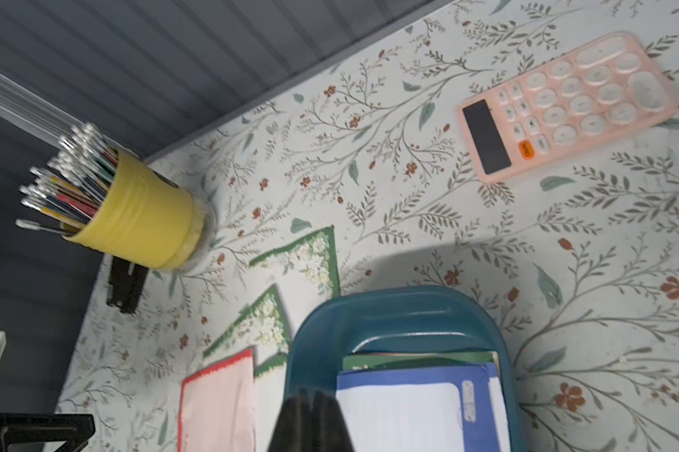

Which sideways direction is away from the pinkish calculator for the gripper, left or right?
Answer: Left
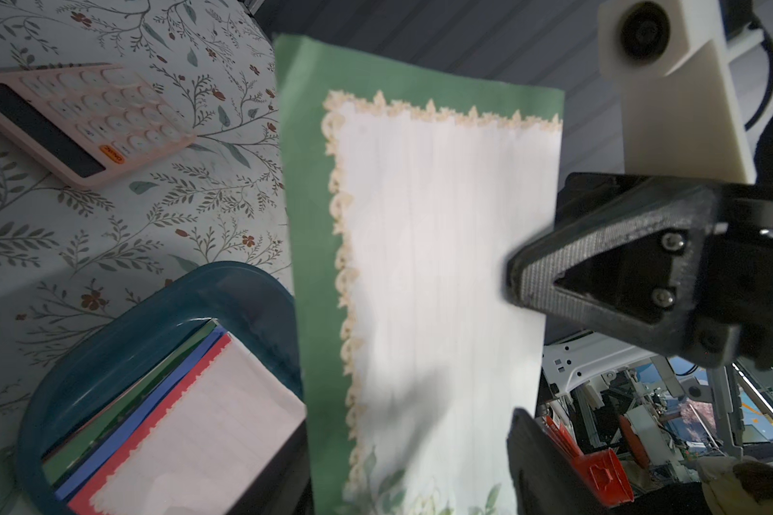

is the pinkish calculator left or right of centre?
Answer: Left
